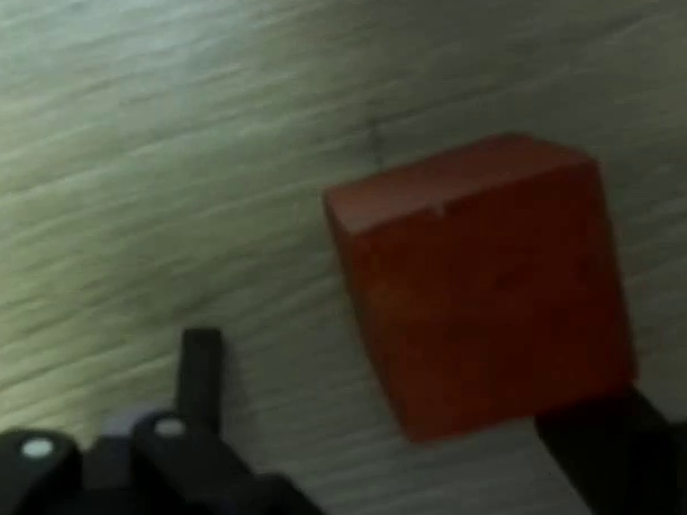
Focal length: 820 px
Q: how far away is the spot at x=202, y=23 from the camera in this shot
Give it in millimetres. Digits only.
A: 160
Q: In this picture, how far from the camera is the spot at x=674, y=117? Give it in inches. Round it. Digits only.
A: 7
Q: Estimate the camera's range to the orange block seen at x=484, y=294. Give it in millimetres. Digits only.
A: 137
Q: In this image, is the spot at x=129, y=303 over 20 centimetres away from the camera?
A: no
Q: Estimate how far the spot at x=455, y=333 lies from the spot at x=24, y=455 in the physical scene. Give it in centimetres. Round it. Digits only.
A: 7
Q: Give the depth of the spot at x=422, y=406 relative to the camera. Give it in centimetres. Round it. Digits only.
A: 14
